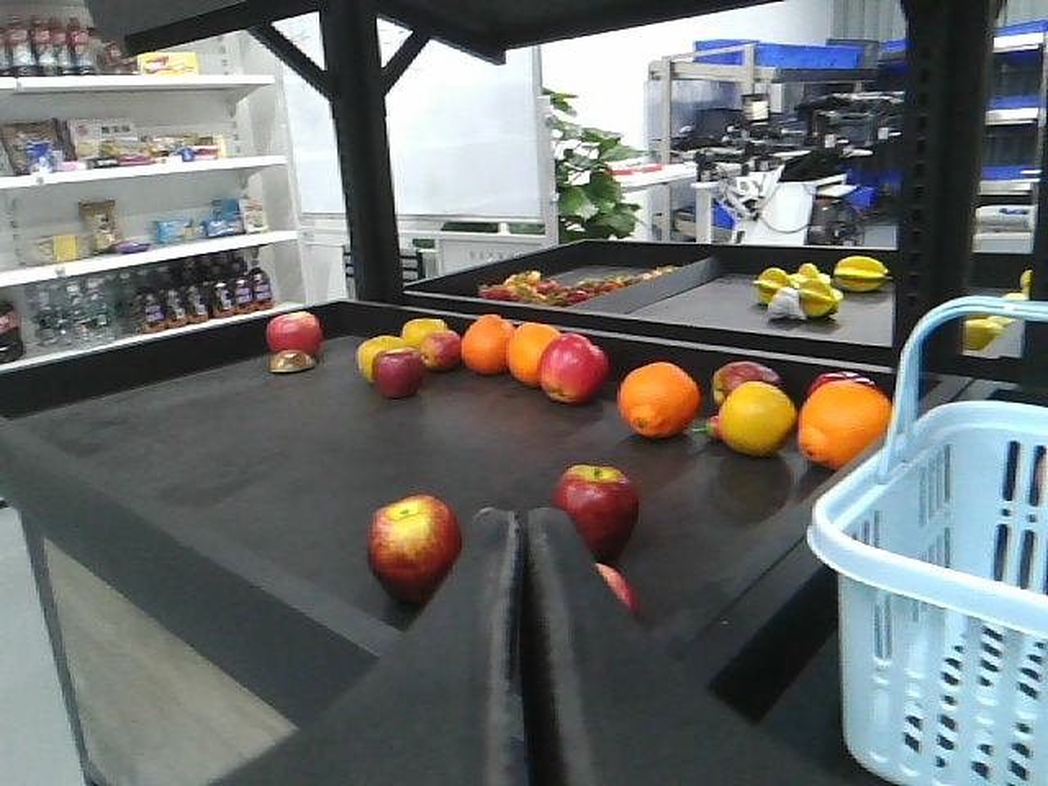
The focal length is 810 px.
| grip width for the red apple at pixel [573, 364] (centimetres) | 9.0 |
